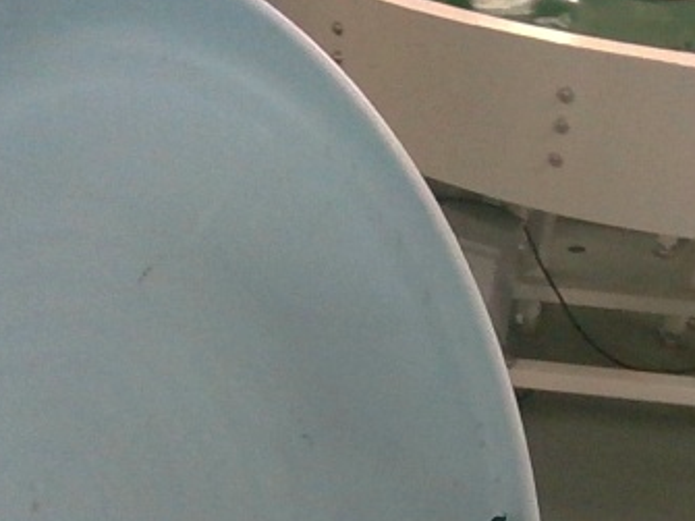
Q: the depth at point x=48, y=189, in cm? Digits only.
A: 14.6
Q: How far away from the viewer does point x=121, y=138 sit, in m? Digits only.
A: 0.138
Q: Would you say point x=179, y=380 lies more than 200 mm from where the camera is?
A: no
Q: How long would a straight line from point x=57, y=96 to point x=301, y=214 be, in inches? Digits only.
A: 2.1
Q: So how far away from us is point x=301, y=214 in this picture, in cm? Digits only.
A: 11.7
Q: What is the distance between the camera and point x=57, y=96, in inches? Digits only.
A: 5.7
